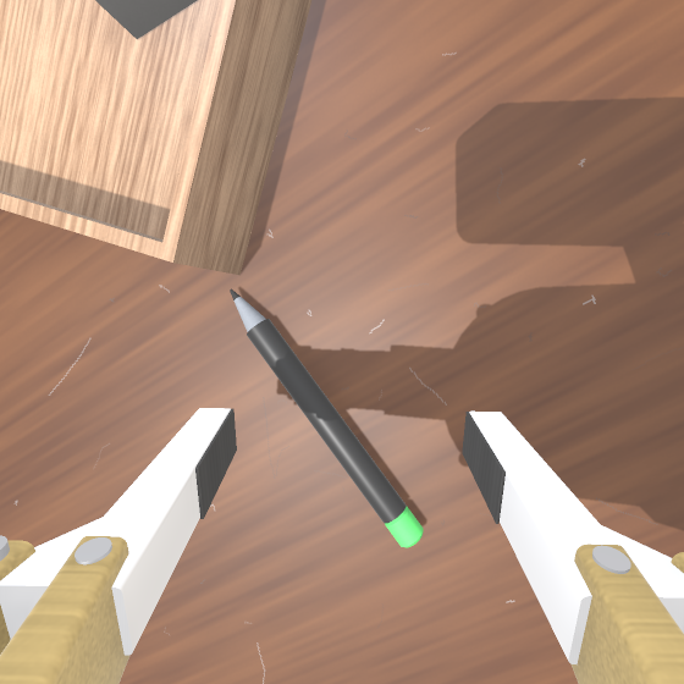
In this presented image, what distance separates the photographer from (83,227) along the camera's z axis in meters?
0.113

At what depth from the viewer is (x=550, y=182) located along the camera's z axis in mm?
127

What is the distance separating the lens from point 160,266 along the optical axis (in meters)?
0.154

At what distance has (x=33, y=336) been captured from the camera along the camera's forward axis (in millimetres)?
166

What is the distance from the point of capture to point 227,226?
12.9cm

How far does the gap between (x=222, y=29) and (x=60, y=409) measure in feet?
0.480

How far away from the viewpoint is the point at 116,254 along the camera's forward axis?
0.514 ft

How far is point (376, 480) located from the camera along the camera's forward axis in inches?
5.33

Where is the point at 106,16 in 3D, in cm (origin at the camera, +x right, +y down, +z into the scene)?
(-8.2, -11.3, 14.7)

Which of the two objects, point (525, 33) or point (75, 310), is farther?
point (75, 310)

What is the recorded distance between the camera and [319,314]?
0.143 meters

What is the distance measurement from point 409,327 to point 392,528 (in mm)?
64

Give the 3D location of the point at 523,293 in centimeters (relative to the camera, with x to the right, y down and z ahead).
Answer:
(5.6, -1.5, 13.1)

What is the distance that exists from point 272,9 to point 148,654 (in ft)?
0.750

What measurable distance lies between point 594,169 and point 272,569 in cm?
16.9

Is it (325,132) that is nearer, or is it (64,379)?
(325,132)

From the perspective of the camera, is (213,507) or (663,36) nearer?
(663,36)
